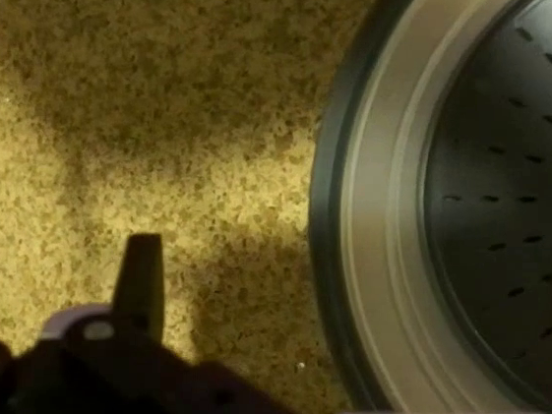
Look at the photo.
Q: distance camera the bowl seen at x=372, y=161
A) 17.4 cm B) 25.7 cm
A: B)
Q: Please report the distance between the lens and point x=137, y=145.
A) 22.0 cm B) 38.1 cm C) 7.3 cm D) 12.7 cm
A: B)
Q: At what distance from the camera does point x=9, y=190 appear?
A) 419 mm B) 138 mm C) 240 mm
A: A)
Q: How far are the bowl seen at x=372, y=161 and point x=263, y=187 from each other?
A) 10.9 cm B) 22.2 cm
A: A)
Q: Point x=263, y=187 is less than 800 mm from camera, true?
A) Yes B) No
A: A)
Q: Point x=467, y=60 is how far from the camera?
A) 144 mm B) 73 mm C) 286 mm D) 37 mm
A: C)
